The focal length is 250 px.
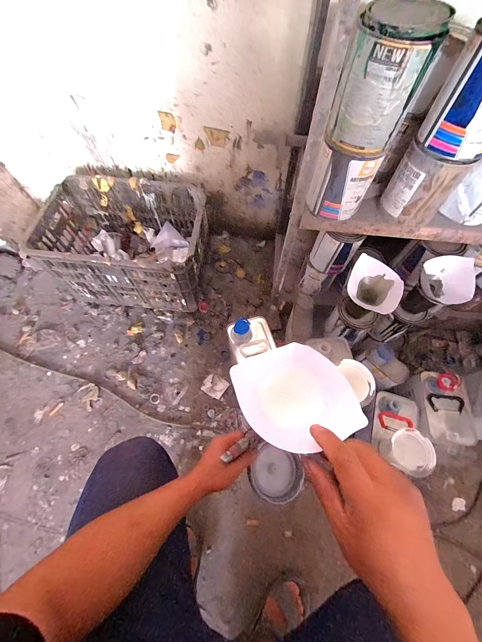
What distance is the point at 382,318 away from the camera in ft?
2.22

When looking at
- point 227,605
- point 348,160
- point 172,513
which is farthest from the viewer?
point 227,605

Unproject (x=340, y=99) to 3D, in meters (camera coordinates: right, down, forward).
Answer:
(0.144, -0.320, 0.367)

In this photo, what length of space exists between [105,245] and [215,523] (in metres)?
0.95

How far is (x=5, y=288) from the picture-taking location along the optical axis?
920 millimetres

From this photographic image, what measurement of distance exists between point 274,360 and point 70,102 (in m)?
0.91

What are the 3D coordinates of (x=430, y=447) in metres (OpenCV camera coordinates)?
(0.403, 0.269, 0.541)

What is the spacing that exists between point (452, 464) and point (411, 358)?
317 mm

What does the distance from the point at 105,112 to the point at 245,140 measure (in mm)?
401

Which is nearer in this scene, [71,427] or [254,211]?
[71,427]

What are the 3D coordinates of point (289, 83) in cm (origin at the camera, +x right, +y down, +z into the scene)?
(11.1, -54.8, 58.6)

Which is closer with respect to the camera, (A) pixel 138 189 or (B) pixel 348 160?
(B) pixel 348 160

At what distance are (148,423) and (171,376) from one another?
0.15 metres

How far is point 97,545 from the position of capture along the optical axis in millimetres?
308

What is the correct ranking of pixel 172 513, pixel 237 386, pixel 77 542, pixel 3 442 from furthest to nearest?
pixel 3 442 > pixel 172 513 > pixel 77 542 > pixel 237 386

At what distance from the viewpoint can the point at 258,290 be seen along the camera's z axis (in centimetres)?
97.5

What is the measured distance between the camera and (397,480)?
215 mm

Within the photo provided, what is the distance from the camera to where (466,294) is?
560 millimetres

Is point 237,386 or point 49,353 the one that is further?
point 49,353

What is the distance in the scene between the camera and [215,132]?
0.73 m

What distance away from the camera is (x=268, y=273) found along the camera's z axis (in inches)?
39.38

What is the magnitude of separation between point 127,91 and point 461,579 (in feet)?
5.08

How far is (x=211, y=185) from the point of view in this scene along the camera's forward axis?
875 mm
